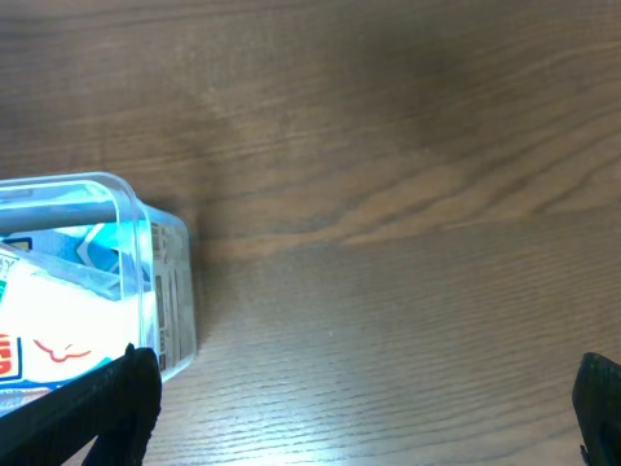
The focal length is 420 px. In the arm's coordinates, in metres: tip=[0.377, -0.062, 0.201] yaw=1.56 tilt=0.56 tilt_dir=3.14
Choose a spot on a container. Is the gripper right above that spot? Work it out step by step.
Container: at (75, 218)
Spot straight below the gripper: (369, 317)
Gap right in the picture ~ -0.192 m
Gap up in the picture ~ 0.066 m
Picture right, in the arm's axes = (cos(yaw), sin(yaw)) = (cos(1.56), sin(1.56)) = (0.011, 1.000)
Picture up, in the arm's axes = (-sin(yaw), cos(yaw)) = (-1.000, 0.011)
Move = gap right * picture right + gap up * picture up = -0.192 * (0.011, 1.000) + 0.066 * (-1.000, 0.011) = (-0.068, -0.191) m
Goal = tip + move = (0.377, -0.062) + (-0.068, -0.191) = (0.309, -0.253) m
Distance to move = sqrt((-0.068)**2 + (-0.191)**2) = 0.203 m
Lined up (within 0.02 m)? 0.203 >= 0.02, so no
